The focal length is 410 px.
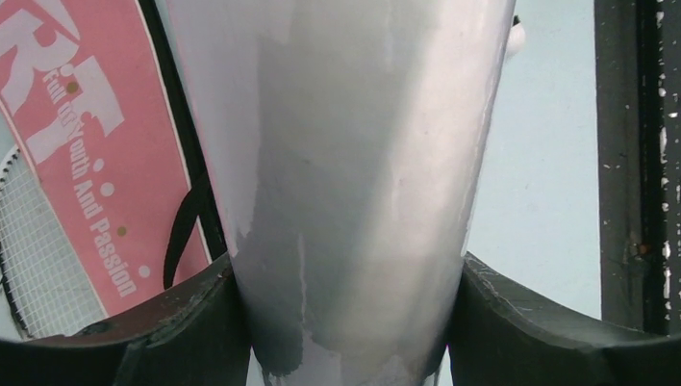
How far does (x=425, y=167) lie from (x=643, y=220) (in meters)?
0.30

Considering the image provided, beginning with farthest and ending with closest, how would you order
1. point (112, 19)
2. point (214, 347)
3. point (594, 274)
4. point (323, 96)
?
point (112, 19), point (594, 274), point (214, 347), point (323, 96)

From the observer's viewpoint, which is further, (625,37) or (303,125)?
(625,37)

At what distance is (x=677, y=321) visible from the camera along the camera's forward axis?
0.28 meters

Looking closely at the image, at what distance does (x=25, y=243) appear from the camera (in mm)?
416

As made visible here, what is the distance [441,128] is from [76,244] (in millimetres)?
387

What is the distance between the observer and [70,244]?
0.36 metres

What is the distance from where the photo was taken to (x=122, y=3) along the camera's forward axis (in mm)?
386

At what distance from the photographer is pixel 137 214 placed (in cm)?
35.3

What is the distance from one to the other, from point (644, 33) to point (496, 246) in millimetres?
188

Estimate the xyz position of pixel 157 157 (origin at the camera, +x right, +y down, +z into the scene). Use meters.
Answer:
(-0.156, -0.030, 0.359)

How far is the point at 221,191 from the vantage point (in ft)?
0.28

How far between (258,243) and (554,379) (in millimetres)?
57

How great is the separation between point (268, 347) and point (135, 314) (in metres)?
0.03

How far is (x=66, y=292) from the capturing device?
40.0 centimetres

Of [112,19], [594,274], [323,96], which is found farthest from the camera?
[112,19]

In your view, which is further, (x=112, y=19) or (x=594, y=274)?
(x=112, y=19)

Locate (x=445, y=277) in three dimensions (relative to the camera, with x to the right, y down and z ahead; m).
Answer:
(0.024, 0.019, 0.091)

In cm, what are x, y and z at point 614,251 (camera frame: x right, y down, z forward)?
(19.9, 4.3, 29.0)

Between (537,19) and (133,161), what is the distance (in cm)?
34.6

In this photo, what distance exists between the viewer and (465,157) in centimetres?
7.4

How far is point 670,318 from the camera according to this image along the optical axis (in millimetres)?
276

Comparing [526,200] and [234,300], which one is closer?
[234,300]
